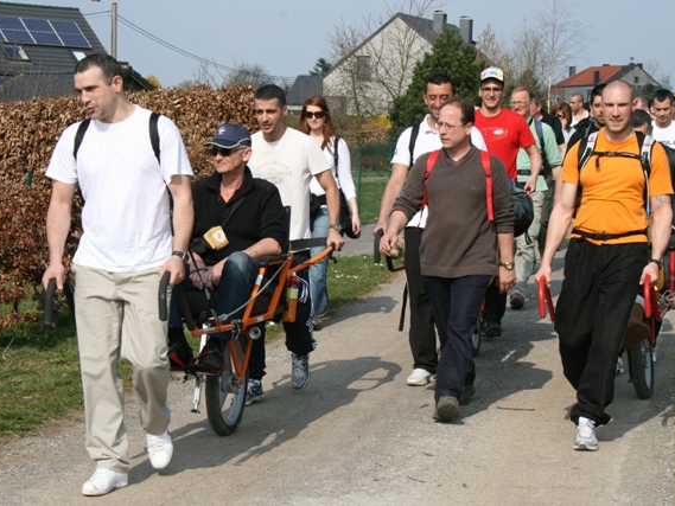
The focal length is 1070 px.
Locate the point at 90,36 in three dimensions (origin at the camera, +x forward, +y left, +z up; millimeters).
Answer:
(41424, 9579, 8428)

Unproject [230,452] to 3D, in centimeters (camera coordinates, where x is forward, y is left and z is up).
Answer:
(603, 60, -113)

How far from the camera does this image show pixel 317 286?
992 cm

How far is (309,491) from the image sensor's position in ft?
17.4

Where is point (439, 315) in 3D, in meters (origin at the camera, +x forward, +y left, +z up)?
(6.98, -0.67, -0.41)

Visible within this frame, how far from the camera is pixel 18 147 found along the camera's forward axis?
12.5m

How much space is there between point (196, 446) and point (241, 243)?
1214mm

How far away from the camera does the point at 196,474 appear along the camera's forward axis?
5.58 meters

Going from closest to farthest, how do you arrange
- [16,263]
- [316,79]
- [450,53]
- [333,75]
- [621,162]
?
[621,162], [16,263], [450,53], [333,75], [316,79]

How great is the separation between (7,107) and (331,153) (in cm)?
512

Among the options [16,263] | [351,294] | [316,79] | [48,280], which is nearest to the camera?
[48,280]

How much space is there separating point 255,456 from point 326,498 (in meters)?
0.84

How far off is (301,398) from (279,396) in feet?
0.60

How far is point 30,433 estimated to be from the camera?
6.39m

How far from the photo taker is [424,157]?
7.07 m

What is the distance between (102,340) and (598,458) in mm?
2792

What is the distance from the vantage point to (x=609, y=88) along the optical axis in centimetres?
630

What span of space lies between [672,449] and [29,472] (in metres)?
3.57

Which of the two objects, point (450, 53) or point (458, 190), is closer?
point (458, 190)

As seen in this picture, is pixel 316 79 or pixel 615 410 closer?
pixel 615 410

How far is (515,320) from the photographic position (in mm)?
10304

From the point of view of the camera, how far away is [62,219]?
535 cm
